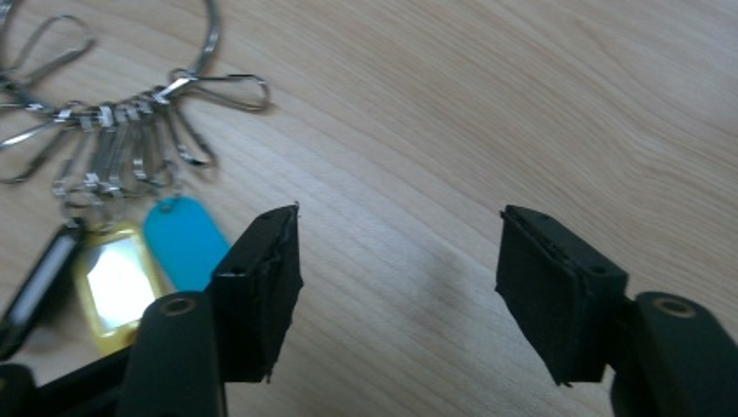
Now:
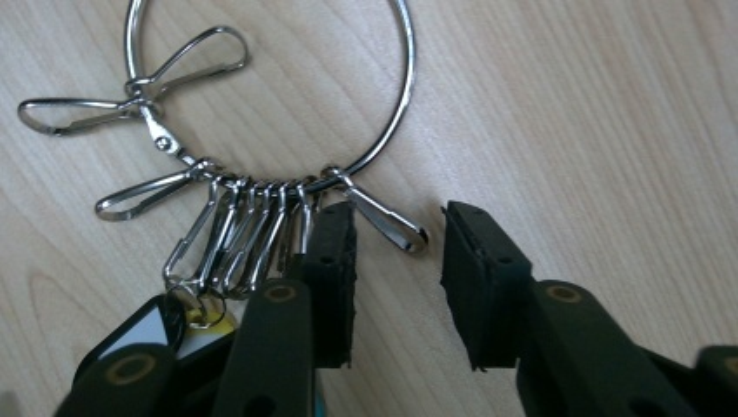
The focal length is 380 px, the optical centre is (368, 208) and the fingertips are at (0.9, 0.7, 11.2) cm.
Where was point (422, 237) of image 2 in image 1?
[263, 92]
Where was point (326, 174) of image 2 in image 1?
[173, 77]
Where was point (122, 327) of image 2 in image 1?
[39, 262]
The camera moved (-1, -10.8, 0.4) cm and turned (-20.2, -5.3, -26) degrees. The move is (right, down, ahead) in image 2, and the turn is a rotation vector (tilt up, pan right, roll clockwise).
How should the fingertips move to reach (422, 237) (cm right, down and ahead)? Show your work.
In image 1: (263, 92)
Lens distortion: small
With the camera's turn undone = (263, 92) rotated by (20.2, 5.3, 26) degrees = (388, -109)
Shift in y = -109 - 237 = -346 px
Pixels from centre = -109 - 208 = -317 px
Depth = (focal length · move down - pixels from centre · move ahead) / shift = (380 · (-10.8) - (-317) · 0.4) / (-346) = (-4104 - (-126.8)) / (-346) = -3977.2 / (-346) = 11.5 cm
Right of the camera = (x - centre x) · depth / focal length = (422 - 368) · 11.5 / 380 = 1.6 cm
Down from the camera = (y - centre y) · depth / focal length = (237 - 208) · 11.5 / 380 = 0.9 cm
Offset = (right, down, depth) - fingertips = (1.6, 0.9, 11.5) - (0.9, 0.7, 11.2) = (0.7, 0.2, 0.3) cm
If I closed now, would that point be between the fingertips? yes
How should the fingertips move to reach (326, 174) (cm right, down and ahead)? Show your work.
In image 1: (173, 77)
Lens distortion: small
With the camera's turn undone = (173, 77) rotated by (20.2, 5.3, 26) degrees = (297, -177)
Shift in y = -177 - 174 = -351 px
Pixels from centre = -177 - 208 = -385 px
Depth = (focal length · move down - pixels from centre · move ahead) / shift = (380 · (-10.8) - (-385) · 0.4) / (-351) = (-4104 - (-154)) / (-351) = -3950 / (-351) = 11.3 cm
Right of the camera = (x - centre x) · depth / focal length = (326 - 368) · 11.3 / 380 = -1.2 cm
Down from the camera = (y - centre y) · depth / focal length = (174 - 208) · 11.3 / 380 = -1.0 cm
Offset = (right, down, depth) - fingertips = (-1.2, -1.0, 11.3) - (0.9, 0.7, 11.2) = (-2.1, -1.7, 0.1) cm
If I closed now, would that point be between the fingertips? maybe
